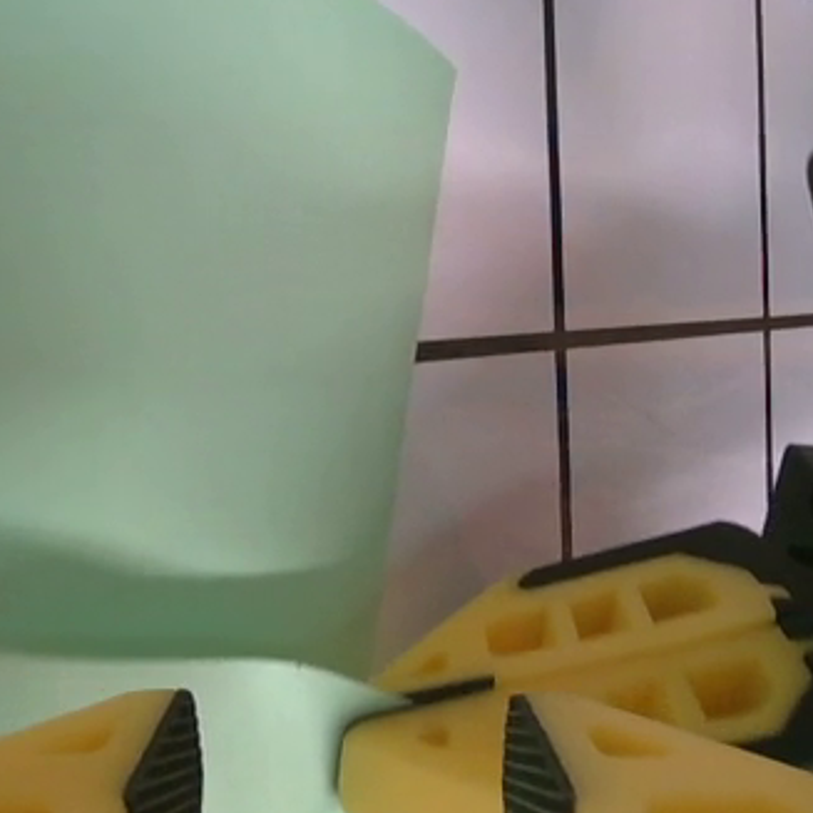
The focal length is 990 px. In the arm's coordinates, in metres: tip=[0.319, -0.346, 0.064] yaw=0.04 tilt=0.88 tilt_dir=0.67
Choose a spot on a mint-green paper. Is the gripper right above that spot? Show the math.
Mint-green paper: at (98, 428)
Going straight down, the gripper lands at: (68, 635)
Offset right in the picture ≈ 0.003 m
Offset up in the picture ≈ 0.028 m
Picture right, in the arm's axes = (cos(yaw), sin(yaw)) = (cos(0.04), sin(0.04)) = (0.999, 0.040)
Picture up, in the arm's axes = (-sin(yaw), cos(yaw)) = (-0.040, 0.999)
Move = offset right * picture right + offset up * picture up = 0.003 * (0.999, 0.040) + 0.028 * (-0.040, 0.999) = (0.002, 0.028) m
Goal = tip + move = (0.319, -0.346) + (0.002, 0.028) = (0.321, -0.318) m
Distance to move = sqrt(0.002^2 + 0.028^2) = 0.028 m
Lined up (within 0.02 m)? 0.028 >= 0.02, so no
